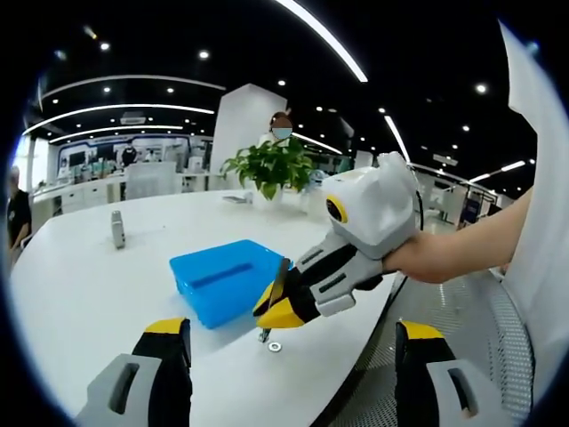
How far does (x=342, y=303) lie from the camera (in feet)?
0.478

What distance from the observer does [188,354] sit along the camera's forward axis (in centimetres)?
6.9

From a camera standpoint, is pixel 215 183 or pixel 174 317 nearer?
pixel 174 317

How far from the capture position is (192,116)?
3.678 m

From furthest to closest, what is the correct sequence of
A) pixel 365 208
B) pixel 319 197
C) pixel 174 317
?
1. pixel 319 197
2. pixel 174 317
3. pixel 365 208

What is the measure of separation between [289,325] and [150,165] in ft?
5.564

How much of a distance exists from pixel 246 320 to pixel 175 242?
0.307 meters

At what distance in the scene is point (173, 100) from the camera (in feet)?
9.350

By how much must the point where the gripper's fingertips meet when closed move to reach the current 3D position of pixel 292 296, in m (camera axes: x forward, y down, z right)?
(0.050, 0.001, -0.005)

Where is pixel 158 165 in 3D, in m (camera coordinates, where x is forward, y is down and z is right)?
(1.221, -0.562, -1.156)

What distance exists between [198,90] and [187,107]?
34.20 inches

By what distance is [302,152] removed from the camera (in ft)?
2.454

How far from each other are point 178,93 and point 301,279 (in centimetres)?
466.2

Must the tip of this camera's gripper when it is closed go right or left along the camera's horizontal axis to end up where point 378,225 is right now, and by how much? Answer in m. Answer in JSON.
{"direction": "right", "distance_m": 0.060}

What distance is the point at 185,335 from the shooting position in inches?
3.03

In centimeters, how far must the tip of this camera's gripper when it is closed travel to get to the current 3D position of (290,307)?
4.5

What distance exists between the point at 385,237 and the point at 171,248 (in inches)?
17.05

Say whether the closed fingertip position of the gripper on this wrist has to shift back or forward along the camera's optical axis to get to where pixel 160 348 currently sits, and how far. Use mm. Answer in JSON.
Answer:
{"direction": "back", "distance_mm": 61}

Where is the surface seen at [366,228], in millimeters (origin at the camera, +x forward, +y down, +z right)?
(135, -3, 55)

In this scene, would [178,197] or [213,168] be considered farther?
[213,168]

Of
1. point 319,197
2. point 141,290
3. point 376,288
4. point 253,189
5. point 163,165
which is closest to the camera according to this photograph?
point 141,290

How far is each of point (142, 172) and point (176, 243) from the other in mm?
1312

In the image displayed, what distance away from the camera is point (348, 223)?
15.0cm

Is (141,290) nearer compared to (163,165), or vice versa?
(141,290)

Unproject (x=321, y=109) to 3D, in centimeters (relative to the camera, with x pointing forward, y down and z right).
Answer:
(338.4, -261.6, 58.4)

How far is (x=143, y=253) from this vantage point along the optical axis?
0.323 metres

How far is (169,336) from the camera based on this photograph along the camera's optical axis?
66mm
